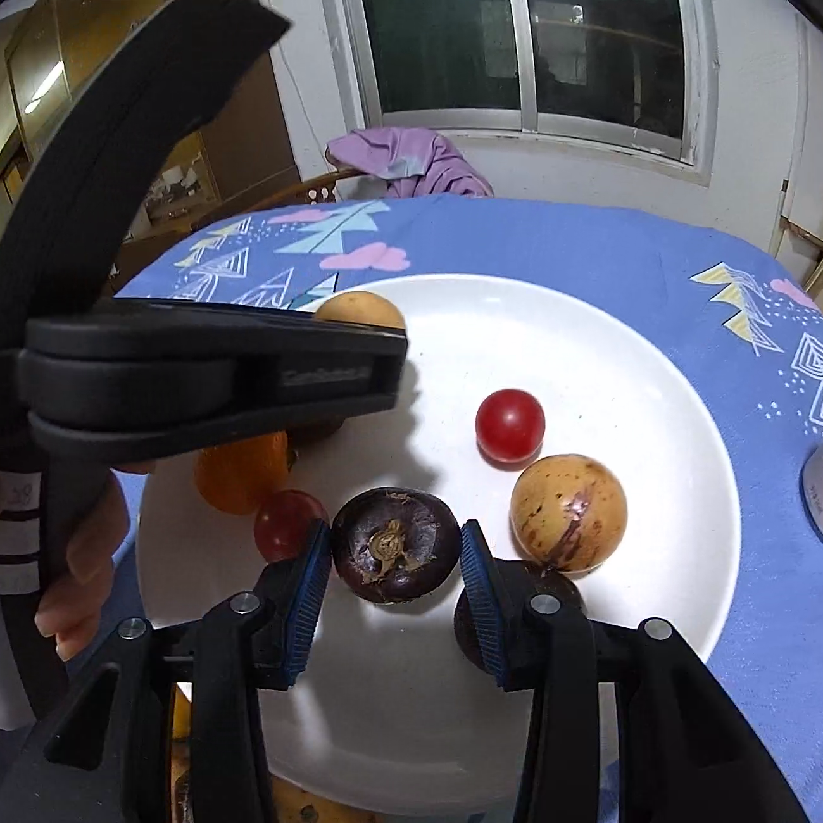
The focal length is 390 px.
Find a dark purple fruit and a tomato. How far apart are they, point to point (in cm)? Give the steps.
Dark purple fruit: at (395, 541), depth ~ 11.9 cm
Tomato: at (508, 418), depth ~ 15.5 cm
Offset across the image ~ 6.1 cm
Depth offset = 15.5 - 11.9 = 3.6 cm
Distance = sqrt(offset across the image**2 + depth offset**2) = sqrt(6.1**2 + 3.6**2) = 7.1 cm
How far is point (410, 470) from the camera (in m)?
0.175
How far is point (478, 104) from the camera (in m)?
0.931
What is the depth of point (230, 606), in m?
0.074
